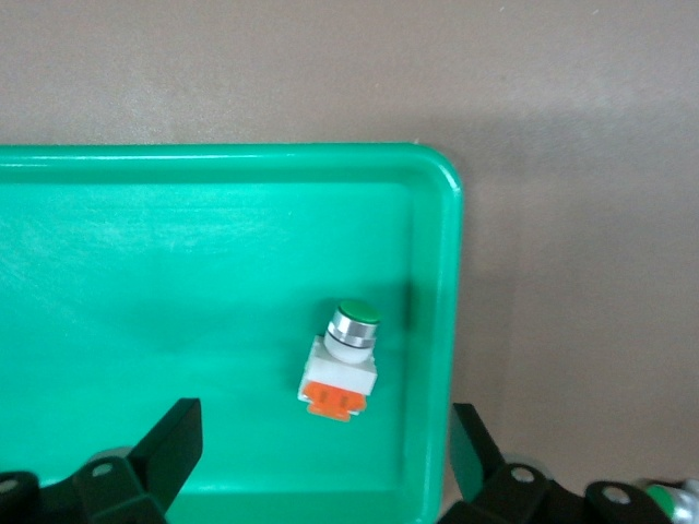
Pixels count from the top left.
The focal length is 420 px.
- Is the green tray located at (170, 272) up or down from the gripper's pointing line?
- up
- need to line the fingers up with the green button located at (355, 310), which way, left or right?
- right
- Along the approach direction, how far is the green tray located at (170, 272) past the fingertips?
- 8.6 centimeters
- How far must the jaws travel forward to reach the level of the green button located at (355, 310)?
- 7.7 centimeters
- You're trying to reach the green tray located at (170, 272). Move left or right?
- left
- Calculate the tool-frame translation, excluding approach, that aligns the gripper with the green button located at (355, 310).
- 1.2 centimeters to the right, 3.1 centimeters up
